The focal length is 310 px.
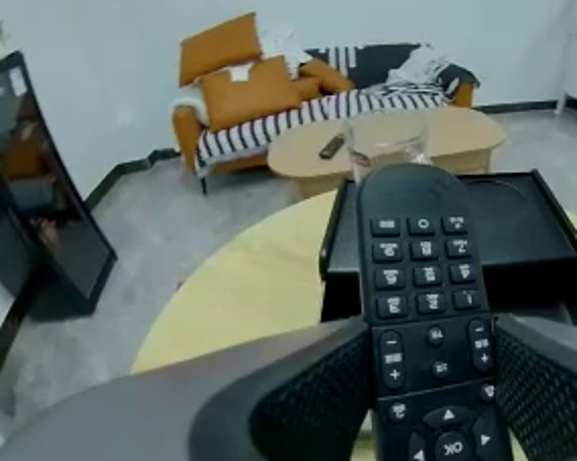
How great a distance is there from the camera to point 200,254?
63.98 inches

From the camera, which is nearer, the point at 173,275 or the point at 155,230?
the point at 173,275

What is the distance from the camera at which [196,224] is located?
1826 mm

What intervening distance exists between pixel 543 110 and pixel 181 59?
117.58 inches

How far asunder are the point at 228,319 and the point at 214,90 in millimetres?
1667

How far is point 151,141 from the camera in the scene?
2.475 m

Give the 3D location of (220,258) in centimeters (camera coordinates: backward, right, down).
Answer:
(-43.9, -9.0, 3.8)

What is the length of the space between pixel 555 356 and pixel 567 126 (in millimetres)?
2828

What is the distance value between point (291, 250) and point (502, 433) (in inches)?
13.34

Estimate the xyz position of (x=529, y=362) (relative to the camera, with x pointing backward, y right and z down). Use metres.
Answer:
(-0.076, 0.070, 0.047)

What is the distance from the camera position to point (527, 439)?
76 millimetres

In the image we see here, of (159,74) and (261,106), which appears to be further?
(159,74)

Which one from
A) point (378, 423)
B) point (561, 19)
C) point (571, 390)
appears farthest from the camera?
point (561, 19)

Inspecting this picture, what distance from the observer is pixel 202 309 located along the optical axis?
0.383 metres

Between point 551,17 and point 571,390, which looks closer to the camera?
point 571,390

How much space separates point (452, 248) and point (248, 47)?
1.995m

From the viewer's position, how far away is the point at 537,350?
2.83 inches

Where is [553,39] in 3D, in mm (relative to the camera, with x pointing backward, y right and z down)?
(-1590, 2098, -1622)

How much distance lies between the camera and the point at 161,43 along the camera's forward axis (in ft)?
6.586

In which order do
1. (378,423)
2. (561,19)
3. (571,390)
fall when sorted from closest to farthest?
(571,390), (378,423), (561,19)

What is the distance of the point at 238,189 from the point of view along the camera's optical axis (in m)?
1.998

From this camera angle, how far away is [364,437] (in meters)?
0.228

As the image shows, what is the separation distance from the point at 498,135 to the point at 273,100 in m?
1.246
